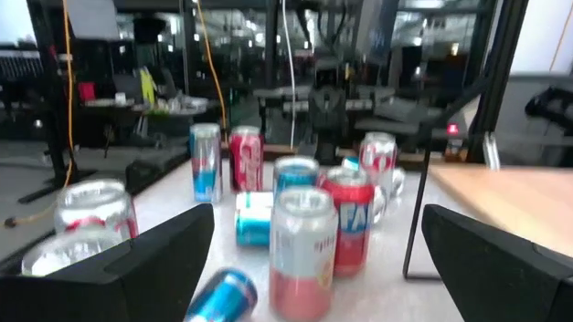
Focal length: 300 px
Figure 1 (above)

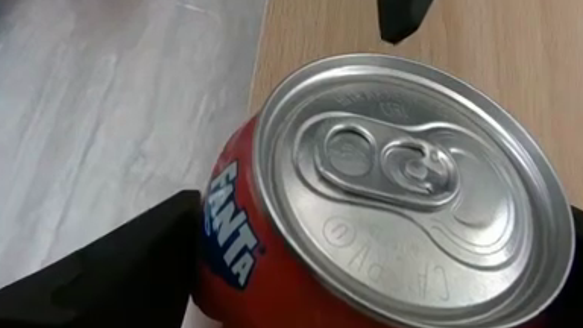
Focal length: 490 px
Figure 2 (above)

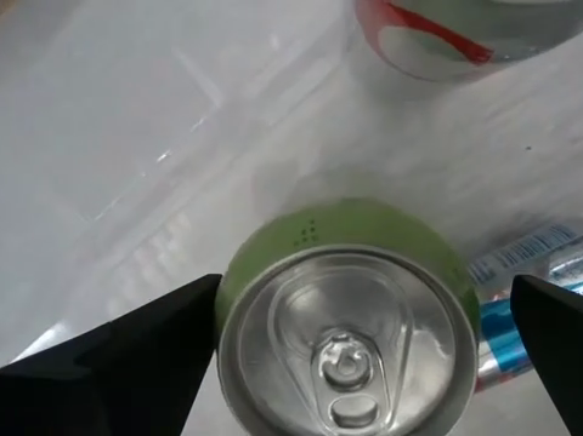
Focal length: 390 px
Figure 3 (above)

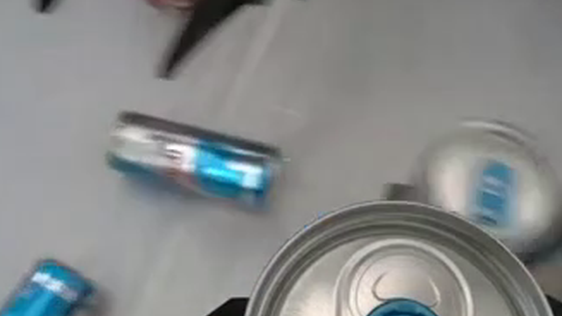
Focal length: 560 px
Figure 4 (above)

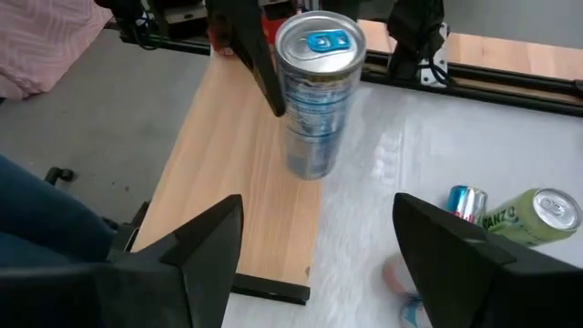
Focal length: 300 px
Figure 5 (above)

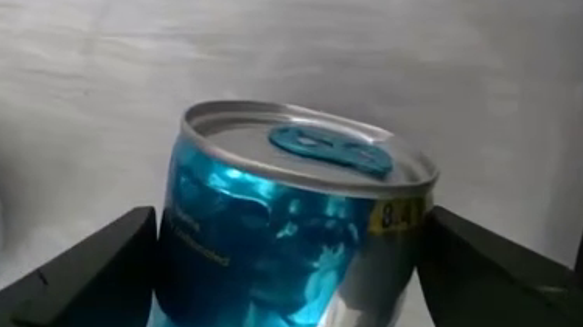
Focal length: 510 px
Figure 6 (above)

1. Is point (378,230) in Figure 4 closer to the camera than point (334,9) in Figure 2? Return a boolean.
true
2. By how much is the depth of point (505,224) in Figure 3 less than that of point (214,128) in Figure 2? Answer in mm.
180 millimeters
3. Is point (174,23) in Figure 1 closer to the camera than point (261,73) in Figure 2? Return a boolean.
false
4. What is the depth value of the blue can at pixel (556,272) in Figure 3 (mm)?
147 millimeters
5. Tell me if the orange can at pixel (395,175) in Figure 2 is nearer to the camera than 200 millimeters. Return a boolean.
true
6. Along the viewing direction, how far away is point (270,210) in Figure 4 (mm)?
482 millimeters
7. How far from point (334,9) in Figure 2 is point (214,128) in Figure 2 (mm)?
160 millimeters
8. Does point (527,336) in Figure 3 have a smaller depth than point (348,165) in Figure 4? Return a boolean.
true
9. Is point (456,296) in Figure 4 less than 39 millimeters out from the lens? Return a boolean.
false
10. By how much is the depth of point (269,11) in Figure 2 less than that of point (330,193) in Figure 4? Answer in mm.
261 millimeters
